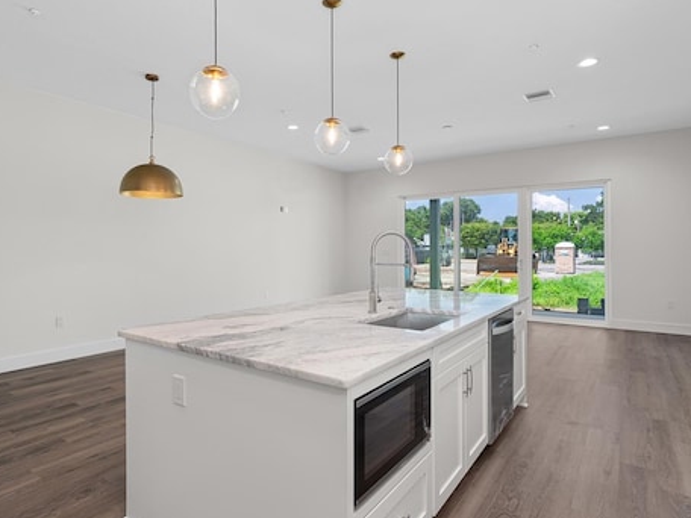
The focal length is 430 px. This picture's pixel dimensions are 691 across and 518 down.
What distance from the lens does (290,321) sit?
2.17m

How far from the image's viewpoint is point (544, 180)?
7.10 m

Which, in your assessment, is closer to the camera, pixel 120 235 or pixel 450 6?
pixel 450 6

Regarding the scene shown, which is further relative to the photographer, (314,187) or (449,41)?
(314,187)

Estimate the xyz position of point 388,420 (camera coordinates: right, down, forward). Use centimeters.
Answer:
(14, 57, 155)

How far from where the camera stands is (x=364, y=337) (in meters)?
1.85

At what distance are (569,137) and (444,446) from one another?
5920mm

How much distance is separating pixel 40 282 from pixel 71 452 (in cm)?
244

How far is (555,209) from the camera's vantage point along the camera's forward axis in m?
7.14

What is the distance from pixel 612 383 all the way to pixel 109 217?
543 centimetres

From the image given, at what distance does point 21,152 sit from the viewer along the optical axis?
3984 millimetres

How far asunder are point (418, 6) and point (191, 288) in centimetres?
448

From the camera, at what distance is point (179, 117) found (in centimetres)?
506

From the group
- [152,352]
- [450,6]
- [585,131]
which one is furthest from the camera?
[585,131]

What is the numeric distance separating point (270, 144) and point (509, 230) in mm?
4241

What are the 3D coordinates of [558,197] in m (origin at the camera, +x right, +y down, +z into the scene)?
(3.34, -0.99, 7.12)

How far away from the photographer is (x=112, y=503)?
202 centimetres

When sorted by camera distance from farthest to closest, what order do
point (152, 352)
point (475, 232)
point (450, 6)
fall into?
point (475, 232) → point (450, 6) → point (152, 352)

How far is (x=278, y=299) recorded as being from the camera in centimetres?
743

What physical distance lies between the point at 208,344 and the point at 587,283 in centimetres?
683

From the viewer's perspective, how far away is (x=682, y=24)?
3.27 meters

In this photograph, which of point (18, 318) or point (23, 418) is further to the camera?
point (18, 318)

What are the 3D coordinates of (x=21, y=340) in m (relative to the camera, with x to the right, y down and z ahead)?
(-3.27, 0.82, 4.03)
